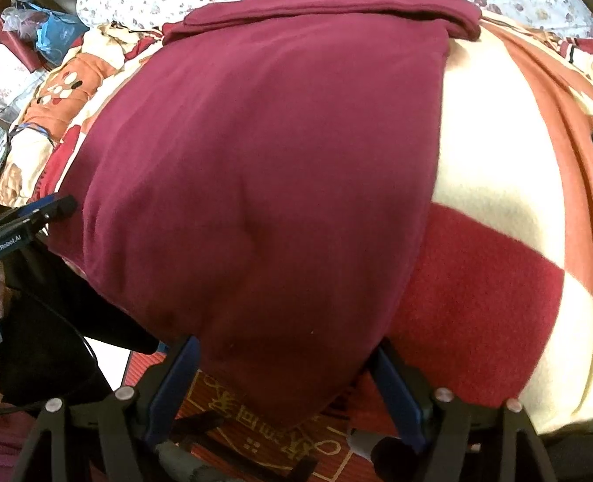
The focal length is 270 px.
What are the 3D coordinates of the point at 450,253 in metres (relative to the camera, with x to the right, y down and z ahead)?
(0.066, 0.004, 0.101)

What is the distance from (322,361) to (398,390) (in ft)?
0.129

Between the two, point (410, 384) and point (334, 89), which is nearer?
point (410, 384)

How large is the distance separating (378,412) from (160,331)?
13.4 cm

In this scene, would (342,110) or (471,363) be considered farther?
(342,110)

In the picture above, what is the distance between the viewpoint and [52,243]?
0.619ft

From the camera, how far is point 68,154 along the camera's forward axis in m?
0.269

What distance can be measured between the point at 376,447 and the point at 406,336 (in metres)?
0.295

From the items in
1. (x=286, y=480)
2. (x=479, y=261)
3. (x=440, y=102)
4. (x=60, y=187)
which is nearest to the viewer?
(x=479, y=261)

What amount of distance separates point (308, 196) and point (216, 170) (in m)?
0.057

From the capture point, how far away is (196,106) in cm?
17.4

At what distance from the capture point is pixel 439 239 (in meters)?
0.104

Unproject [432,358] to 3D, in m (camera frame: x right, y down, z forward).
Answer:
(0.058, 0.048, 0.095)

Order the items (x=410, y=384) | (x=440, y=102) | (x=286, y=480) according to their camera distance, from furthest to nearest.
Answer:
(x=286, y=480), (x=440, y=102), (x=410, y=384)

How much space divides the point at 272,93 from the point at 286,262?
0.350ft

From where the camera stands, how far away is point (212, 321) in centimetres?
12.9

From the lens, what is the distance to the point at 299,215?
0.394 ft

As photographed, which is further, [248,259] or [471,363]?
[248,259]

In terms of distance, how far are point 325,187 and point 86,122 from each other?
1.255ft

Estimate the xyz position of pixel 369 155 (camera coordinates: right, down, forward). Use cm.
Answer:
(3.4, -4.0, 11.7)

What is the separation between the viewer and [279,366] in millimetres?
116

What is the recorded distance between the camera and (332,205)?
11.7 centimetres

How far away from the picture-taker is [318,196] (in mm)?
120
